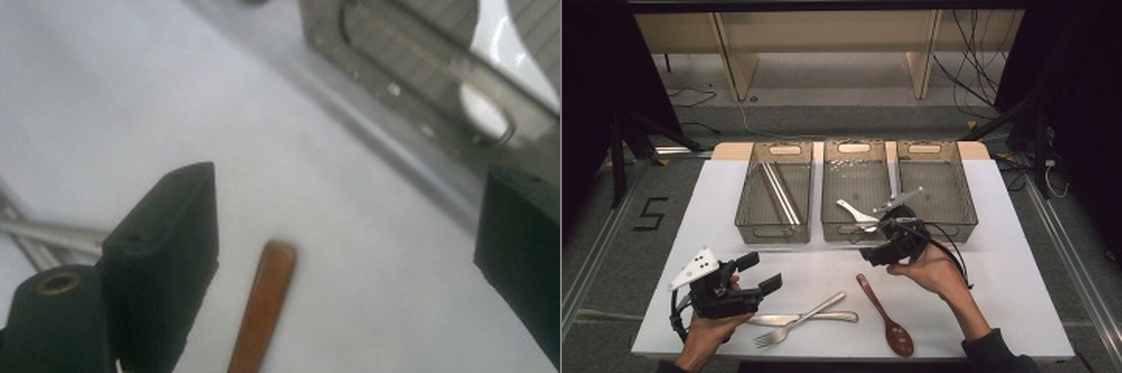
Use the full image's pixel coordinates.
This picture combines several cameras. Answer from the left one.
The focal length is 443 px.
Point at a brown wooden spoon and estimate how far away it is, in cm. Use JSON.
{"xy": [258, 319], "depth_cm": 18.7}
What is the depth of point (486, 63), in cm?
14.1
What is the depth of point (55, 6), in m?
0.264
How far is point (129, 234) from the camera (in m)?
0.071
